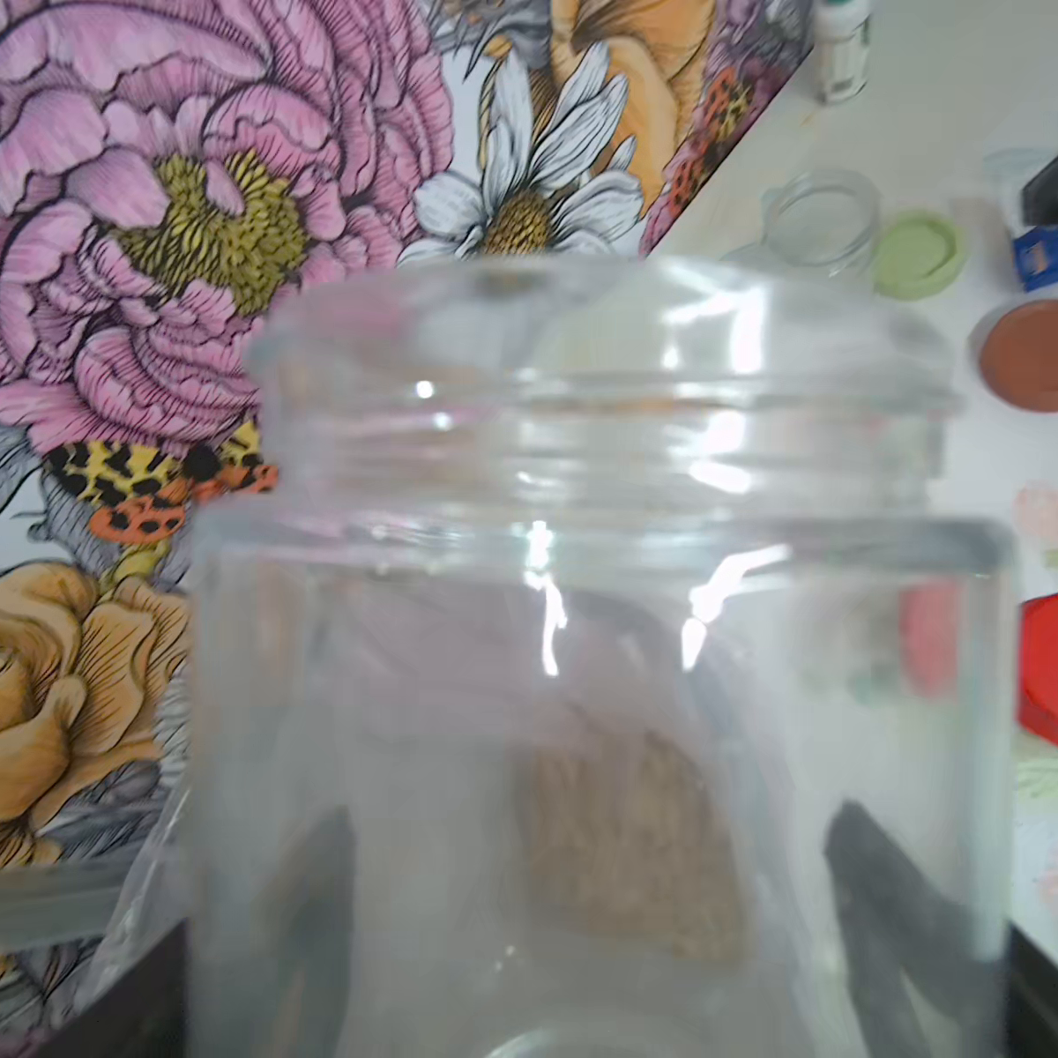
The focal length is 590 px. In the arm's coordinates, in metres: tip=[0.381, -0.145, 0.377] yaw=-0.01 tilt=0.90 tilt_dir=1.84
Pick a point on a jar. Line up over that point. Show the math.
Jar: pixel (507, 879)
Spot straight below the gripper: (772, 787)
Gap right in the picture: about -0.004 m
Gap up in the picture: about -0.001 m
Picture right, in the arm's axes = (cos(yaw), sin(yaw)) = (cos(-0.01), sin(-0.01)) = (1.000, -0.010)
Picture up, in the arm's axes = (-sin(yaw), cos(yaw)) = (0.010, 1.000)
Move = gap right * picture right + gap up * picture up = -0.004 * (1.000, -0.010) + (-0.001) * (0.010, 1.000) = (-0.004, -0.001) m
Goal = tip + move = (0.381, -0.145) + (-0.004, -0.001) = (0.377, -0.146) m
Length of the move = sqrt((-0.004)^2 + (-0.001)^2) = 0.004 m
Already lined up (within 0.02 m)? 0.004 < 0.02, so yes
